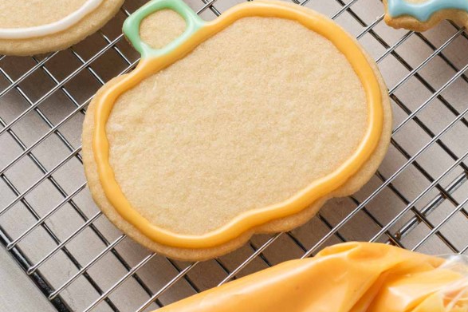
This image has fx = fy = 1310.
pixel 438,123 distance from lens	36.5 cm.
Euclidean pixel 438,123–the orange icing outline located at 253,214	6.1 cm.
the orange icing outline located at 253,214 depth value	34.0 cm.
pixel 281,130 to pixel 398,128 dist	3.5 cm.
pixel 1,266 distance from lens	35.5 cm.
